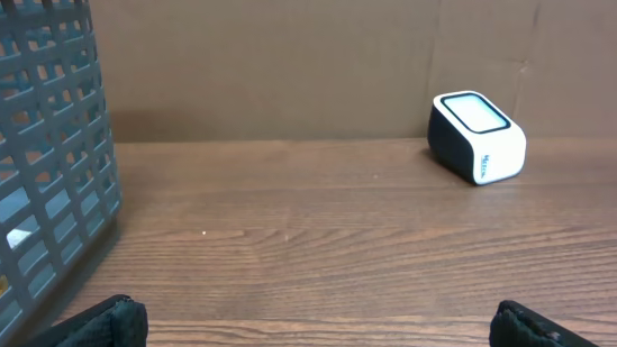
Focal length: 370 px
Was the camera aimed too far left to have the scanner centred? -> yes
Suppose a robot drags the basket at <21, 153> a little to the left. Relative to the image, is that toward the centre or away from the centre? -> away from the centre
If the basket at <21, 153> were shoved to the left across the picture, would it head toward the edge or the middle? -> the edge
